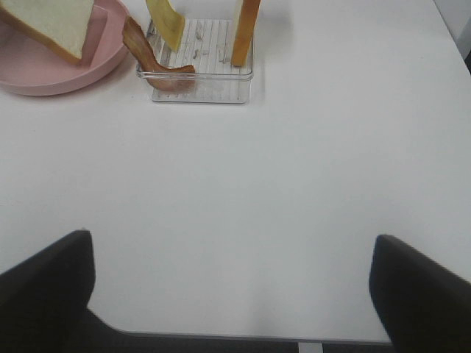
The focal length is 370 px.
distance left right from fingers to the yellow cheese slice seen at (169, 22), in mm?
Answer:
left by 80 mm
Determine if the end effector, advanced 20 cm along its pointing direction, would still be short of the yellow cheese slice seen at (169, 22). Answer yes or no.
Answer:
yes
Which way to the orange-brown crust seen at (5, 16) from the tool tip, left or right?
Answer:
left
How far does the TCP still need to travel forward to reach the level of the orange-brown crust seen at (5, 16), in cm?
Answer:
approx. 35.9 cm
